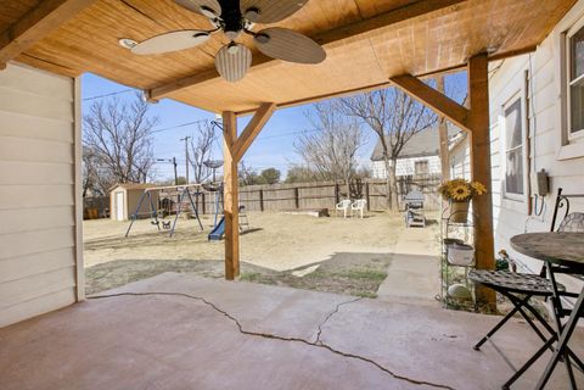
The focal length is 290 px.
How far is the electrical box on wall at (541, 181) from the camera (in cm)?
230.7
